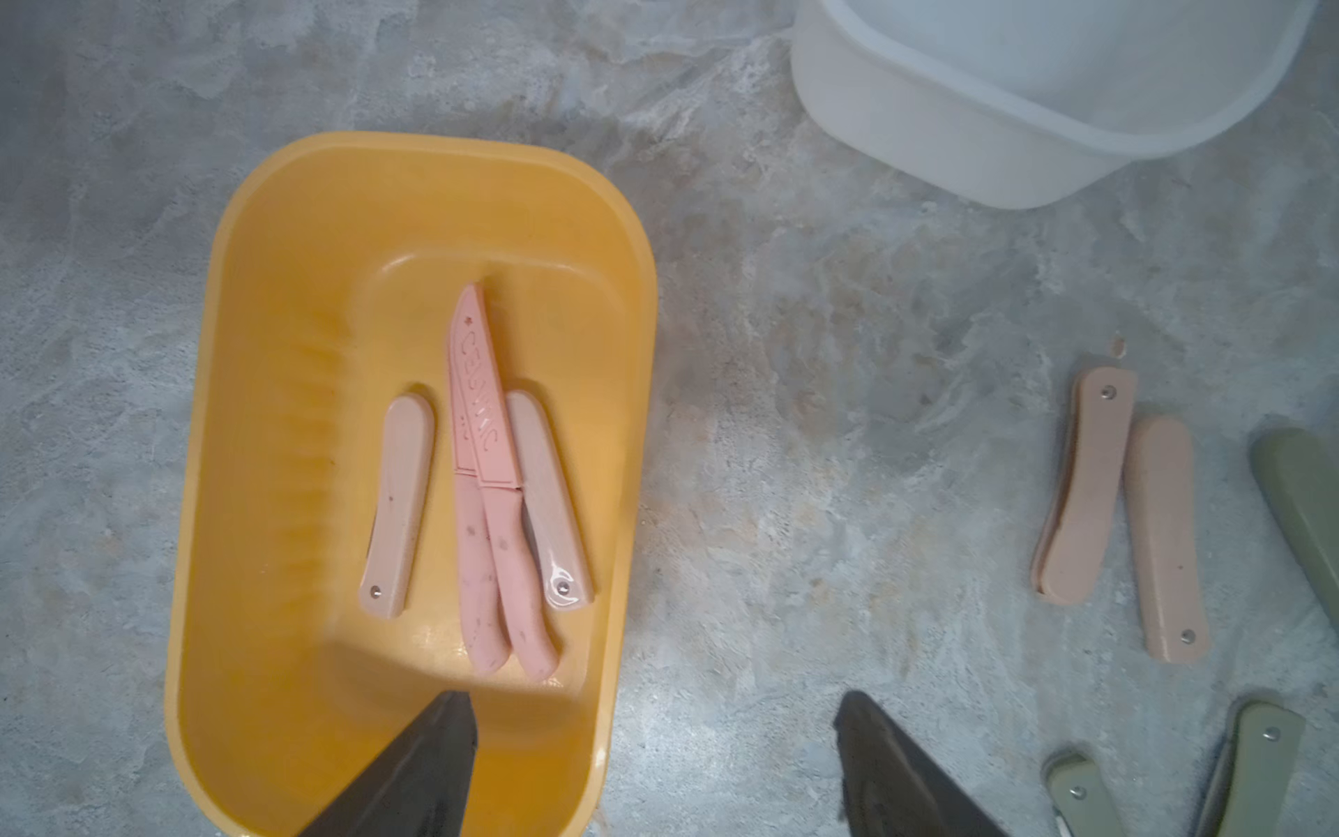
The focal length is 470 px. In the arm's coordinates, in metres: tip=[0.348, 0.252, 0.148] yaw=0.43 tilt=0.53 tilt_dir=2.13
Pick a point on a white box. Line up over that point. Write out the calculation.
White box: at (942, 145)
Spot straight below the gripper: (674, 567)
Error right in the image ≈ 0.107 m
Error up in the image ≈ 0.166 m
Image right, in the arm's axes = (cos(yaw), sin(yaw)) = (cos(0.43), sin(0.43)) = (0.909, 0.417)
Image up, in the arm's axes = (-sin(yaw), cos(yaw)) = (-0.417, 0.909)
Move = error right × image right + error up × image up = 0.107 × (0.909, 0.417) + 0.166 × (-0.417, 0.909) = (0.028, 0.196) m
Goal = tip + move = (0.348, 0.252) + (0.028, 0.196) = (0.376, 0.448) m
Length of the move = √(0.028² + 0.196²) = 0.198 m
Already lined up (within 0.02 m)? 0.198 ≥ 0.02, so no
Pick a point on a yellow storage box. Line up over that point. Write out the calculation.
Yellow storage box: at (240, 471)
Spot straight below the gripper: (674, 567)
Error right in the image ≈ -0.175 m
Error up in the image ≈ 0.042 m
Image right, in the arm's axes = (cos(yaw), sin(yaw)) = (cos(0.43), sin(0.43)) = (0.909, 0.417)
Image up, in the arm's axes = (-sin(yaw), cos(yaw)) = (-0.417, 0.909)
Move = error right × image right + error up × image up = -0.175 × (0.909, 0.417) + 0.042 × (-0.417, 0.909) = (-0.177, -0.035) m
Goal = tip + move = (0.348, 0.252) + (-0.177, -0.035) = (0.171, 0.217) m
Length of the move = √((-0.177)² + (-0.035)²) = 0.180 m
Already lined up (within 0.02 m)? 0.180 ≥ 0.02, so no
